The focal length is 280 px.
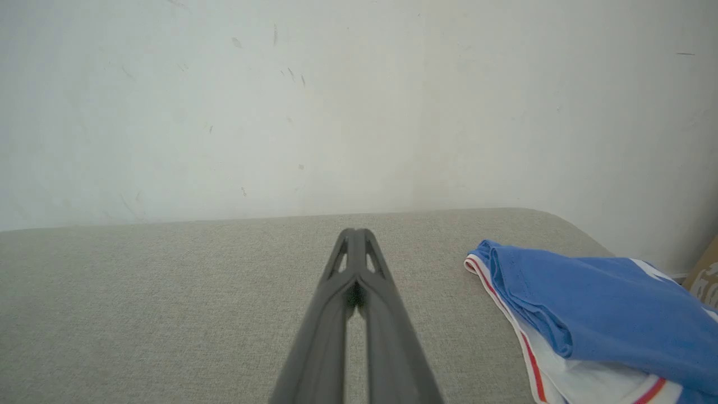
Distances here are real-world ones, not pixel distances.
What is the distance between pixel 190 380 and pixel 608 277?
0.346 meters

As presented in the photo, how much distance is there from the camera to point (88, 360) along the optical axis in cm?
21.3

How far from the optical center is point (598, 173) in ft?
1.719

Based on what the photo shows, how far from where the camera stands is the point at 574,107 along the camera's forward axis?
46.6 centimetres

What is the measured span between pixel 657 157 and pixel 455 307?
22.72 inches

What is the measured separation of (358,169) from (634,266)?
40.4 cm

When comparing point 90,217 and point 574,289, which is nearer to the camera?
point 574,289

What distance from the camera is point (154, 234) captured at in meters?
0.409

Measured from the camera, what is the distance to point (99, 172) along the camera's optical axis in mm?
540

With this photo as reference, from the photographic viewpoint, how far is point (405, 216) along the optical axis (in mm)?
423

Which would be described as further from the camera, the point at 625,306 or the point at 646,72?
the point at 646,72

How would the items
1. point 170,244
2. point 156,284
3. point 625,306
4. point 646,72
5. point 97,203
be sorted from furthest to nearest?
point 97,203 > point 646,72 > point 170,244 > point 156,284 > point 625,306

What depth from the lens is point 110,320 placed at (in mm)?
249

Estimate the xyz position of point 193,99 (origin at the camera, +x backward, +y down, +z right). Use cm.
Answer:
(-47.0, -17.5, -28.3)

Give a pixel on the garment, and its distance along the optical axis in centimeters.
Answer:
[594, 315], 20.0 centimeters

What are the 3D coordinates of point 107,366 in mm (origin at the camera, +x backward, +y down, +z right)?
(-209, 131, -198)

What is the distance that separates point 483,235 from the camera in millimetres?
367

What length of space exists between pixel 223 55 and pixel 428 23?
32.5cm
